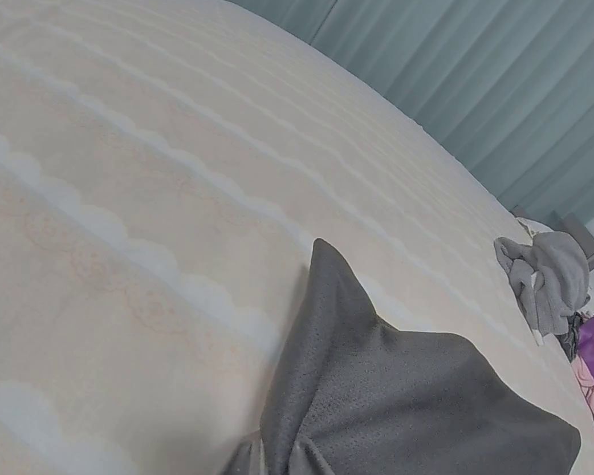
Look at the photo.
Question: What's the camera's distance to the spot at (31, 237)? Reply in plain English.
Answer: The range from the camera to the spot at (31, 237) is 9.3 cm.

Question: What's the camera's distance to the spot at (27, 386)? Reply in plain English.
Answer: The range from the camera to the spot at (27, 386) is 6.1 cm.

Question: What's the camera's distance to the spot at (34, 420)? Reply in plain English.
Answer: The range from the camera to the spot at (34, 420) is 5.6 cm.

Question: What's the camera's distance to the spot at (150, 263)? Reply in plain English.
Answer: The range from the camera to the spot at (150, 263) is 11.6 cm.

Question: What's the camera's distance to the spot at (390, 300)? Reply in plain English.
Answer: The range from the camera to the spot at (390, 300) is 19.3 cm.

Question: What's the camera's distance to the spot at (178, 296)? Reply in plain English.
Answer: The range from the camera to the spot at (178, 296) is 11.3 cm.

